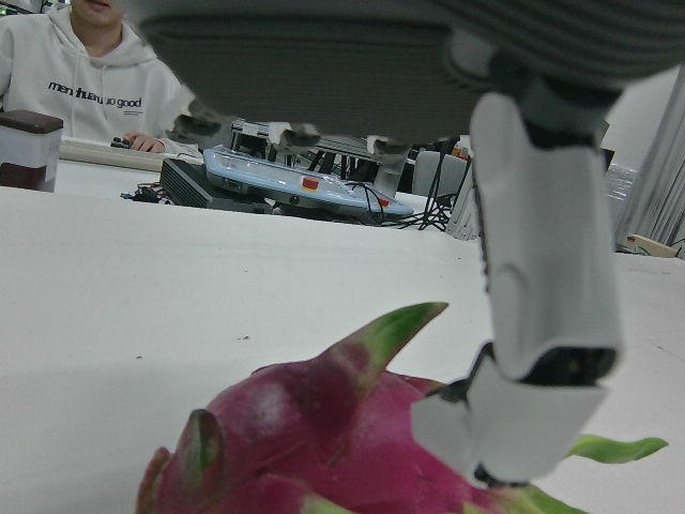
Q1. From where this photo was taken, how far away is the person at <80, 80>? Use inches. Just the number.
A1. 52.2

Q2. between the surface at <259, 75> and the surface at <369, 241> which is further from camera
A2. surface at <369, 241>

Q3. How far from the camera would you say the surface at <111, 421> is? Use inches. Just the number.
A3. 10.6

Q4. How long would a straight line from the surface at <115, 358> to the surface at <427, 132> be? Use inches. Just the number.
A4. 11.2

Q5. Estimate the distance between the camera and the surface at <427, 132>. Use inches. Just the number.
A5. 4.3

Q6. Need to know how much deeper the surface at <57, 17> is than the surface at <670, 323>. Use inches. Just the number.
A6. 19.4

Q7. Find the depth of the surface at <115, 358>. Use inches. Just the number.
A7. 12.6

